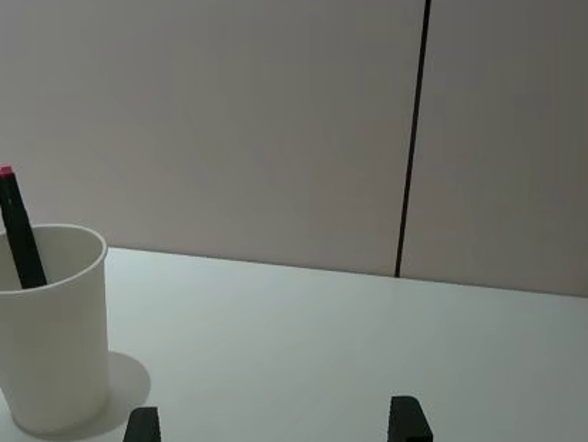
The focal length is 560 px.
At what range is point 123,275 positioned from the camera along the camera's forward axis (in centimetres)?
52.5

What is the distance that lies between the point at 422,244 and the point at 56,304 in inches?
12.82

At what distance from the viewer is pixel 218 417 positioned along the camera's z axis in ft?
1.184

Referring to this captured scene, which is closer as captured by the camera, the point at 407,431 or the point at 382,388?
the point at 407,431

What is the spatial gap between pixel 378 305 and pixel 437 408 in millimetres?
124

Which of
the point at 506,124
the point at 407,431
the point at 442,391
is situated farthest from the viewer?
the point at 506,124

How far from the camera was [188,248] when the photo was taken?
56.5cm

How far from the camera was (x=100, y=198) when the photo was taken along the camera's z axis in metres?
0.563

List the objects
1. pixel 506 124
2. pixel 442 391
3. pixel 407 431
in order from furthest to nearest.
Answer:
pixel 506 124 > pixel 442 391 > pixel 407 431

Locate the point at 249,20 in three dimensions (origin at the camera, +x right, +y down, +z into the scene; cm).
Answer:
(-3.6, -16.1, 46.1)

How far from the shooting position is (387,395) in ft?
1.263

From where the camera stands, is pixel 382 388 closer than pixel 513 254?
Yes

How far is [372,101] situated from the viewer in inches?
18.44

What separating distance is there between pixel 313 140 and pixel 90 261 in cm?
22.6

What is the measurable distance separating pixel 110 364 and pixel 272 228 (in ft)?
0.666

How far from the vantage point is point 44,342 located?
303mm

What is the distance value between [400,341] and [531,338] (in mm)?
103

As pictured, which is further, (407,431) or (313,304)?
(313,304)

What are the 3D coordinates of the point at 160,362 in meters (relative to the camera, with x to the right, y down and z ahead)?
(-0.100, 0.106, 0.407)

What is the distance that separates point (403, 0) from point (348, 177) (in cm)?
14.7

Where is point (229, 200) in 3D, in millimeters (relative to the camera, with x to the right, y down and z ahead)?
(-61, -19, 533)

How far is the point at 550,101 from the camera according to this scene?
440 mm

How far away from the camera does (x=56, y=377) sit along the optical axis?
318 millimetres
